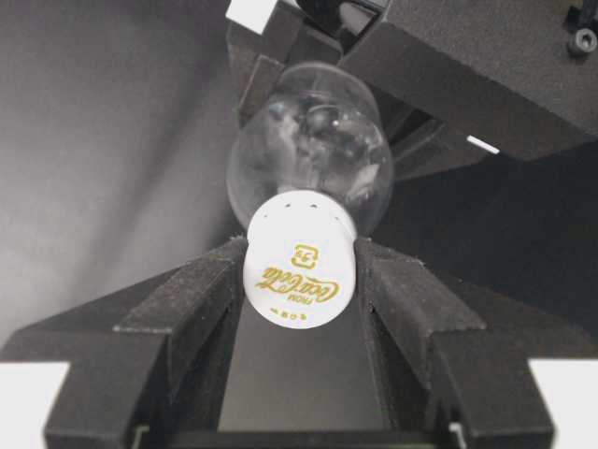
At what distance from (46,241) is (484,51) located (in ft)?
1.08

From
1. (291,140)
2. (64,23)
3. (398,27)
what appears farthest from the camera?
(64,23)

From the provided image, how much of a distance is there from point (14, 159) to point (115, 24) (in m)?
0.11

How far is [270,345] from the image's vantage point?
0.41 meters

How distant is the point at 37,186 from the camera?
37.7 centimetres

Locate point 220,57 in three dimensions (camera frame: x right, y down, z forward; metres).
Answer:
(-0.042, -0.099, 0.343)

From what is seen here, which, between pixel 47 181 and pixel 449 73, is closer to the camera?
pixel 449 73

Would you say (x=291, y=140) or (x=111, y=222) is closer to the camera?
(x=291, y=140)

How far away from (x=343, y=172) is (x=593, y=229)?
0.22 m

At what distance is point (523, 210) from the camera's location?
1.197 ft

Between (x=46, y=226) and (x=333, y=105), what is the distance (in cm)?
23.6

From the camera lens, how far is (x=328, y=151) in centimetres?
22.2

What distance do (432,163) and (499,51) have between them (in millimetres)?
140

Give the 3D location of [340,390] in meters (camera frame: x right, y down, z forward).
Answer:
(0.031, 0.108, 0.418)

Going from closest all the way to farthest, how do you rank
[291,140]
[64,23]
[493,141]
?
[493,141] < [291,140] < [64,23]

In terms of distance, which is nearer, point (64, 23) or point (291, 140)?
point (291, 140)

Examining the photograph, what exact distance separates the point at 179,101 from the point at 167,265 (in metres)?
0.10

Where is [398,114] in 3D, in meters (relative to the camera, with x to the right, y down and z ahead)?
(0.054, -0.062, 0.316)

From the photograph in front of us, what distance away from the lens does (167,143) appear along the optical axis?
0.36m

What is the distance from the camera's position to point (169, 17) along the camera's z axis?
0.34 metres

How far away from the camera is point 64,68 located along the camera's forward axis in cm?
34.9

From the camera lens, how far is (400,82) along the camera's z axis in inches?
5.84

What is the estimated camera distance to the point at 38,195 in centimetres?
37.9
